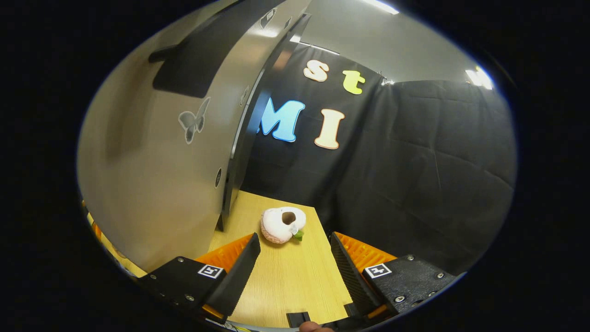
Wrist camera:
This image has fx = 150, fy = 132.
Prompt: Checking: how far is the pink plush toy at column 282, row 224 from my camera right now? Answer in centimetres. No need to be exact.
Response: About 48 centimetres.

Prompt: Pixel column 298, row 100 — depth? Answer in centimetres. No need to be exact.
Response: The camera is 84 centimetres from pixel column 298, row 100.

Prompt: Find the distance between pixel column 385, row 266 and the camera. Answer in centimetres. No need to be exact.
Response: 6 centimetres from the camera.

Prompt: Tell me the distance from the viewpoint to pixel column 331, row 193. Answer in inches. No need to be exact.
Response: 40 inches or so.

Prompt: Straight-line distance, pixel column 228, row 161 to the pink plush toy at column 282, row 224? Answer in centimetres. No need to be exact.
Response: Around 31 centimetres, point to point.

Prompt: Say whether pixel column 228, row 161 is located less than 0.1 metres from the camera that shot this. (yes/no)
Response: No.

